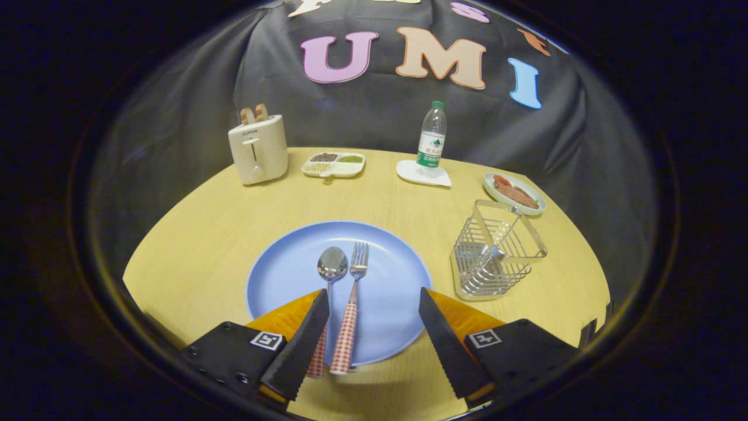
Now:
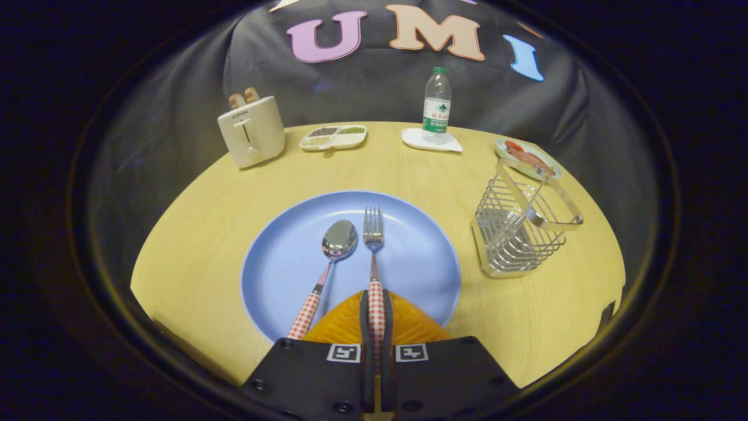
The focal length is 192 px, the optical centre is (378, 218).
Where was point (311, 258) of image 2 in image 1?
[307, 277]
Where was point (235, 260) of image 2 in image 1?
[238, 272]
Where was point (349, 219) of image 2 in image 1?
[342, 247]
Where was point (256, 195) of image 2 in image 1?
[259, 214]
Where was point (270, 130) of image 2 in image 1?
[276, 151]
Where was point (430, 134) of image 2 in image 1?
[423, 168]
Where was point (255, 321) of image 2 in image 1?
hidden
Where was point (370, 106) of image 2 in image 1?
[370, 133]
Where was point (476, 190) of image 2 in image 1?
[459, 223]
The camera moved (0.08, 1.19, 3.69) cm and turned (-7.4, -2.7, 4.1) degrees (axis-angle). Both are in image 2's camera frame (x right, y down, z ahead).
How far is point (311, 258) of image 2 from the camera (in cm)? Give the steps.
In image 1: (307, 277)
Lens distortion: too large to triangulate
Depth by eye ≈ 19.4 cm
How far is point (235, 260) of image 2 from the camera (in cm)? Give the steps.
In image 1: (238, 272)
Lens distortion: too large to triangulate
Depth by eye ≈ 19.4 cm
